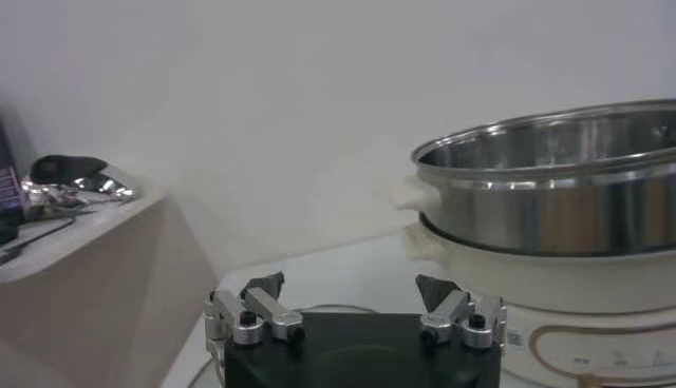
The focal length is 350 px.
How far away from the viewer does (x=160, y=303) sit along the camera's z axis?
78.3 cm

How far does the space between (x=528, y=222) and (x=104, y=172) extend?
27.27 inches

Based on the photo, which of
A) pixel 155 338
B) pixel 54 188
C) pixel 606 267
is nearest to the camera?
pixel 606 267

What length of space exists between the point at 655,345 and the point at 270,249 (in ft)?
2.06

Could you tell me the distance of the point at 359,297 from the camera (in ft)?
1.82

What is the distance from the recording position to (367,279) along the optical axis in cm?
59.7

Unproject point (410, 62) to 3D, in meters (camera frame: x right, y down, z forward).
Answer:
(0.136, -0.255, 0.667)

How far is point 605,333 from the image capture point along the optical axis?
0.902 feet

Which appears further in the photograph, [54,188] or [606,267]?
[54,188]

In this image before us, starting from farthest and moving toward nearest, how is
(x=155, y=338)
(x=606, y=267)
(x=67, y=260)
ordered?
1. (x=155, y=338)
2. (x=67, y=260)
3. (x=606, y=267)

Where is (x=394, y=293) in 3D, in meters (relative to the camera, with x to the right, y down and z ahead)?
(0.086, 0.154, 0.543)

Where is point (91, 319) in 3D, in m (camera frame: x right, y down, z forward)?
(-0.570, 0.286, 0.789)

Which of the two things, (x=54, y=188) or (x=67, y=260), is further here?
(x=67, y=260)

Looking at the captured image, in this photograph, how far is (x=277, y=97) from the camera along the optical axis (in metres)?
0.67

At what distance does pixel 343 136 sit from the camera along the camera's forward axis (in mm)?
698

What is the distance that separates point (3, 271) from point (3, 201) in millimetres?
408

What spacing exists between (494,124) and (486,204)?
0.24 meters

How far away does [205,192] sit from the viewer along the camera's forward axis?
71.7 cm

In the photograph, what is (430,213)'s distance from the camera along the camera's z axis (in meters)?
0.36

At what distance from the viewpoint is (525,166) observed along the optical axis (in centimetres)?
47.5

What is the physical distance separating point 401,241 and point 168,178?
1.614 feet

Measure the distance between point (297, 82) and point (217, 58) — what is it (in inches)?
6.18

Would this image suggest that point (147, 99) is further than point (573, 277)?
Yes
